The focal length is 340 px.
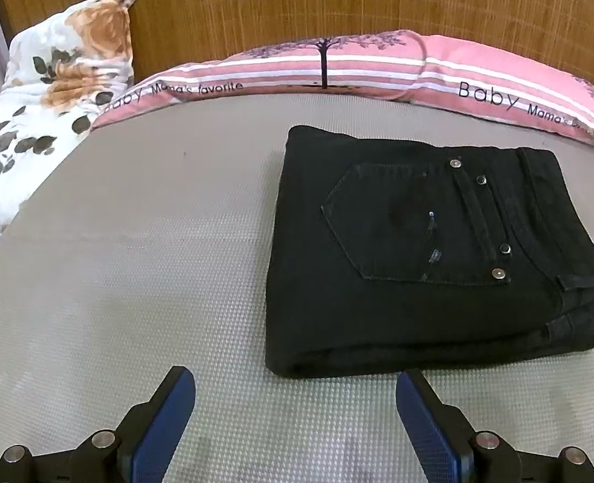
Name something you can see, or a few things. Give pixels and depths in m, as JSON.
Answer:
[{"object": "pink white-striped pillow", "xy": [347, 72], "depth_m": 0.431}, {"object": "white pillow", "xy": [36, 115], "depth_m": 0.506}]

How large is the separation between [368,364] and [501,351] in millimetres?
89

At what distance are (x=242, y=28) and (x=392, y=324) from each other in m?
0.631

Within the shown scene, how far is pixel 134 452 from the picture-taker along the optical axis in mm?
62

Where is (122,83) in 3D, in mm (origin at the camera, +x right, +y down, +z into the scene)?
(-370, -352, 598)

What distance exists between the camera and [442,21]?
1.583ft

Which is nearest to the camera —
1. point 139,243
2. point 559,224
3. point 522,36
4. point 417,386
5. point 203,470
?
point 417,386

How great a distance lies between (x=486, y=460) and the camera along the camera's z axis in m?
0.058

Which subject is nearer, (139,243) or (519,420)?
(519,420)

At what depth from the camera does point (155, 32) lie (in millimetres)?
578

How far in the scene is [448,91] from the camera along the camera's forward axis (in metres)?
0.407

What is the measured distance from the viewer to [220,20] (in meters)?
0.557

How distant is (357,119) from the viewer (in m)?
0.410

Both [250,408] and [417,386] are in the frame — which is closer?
[417,386]

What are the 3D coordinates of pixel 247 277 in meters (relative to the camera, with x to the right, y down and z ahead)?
(-0.037, 0.027, 0.251)

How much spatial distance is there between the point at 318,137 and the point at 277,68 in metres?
0.219

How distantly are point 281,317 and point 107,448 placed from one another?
0.463ft

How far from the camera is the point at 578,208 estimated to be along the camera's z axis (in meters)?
0.292
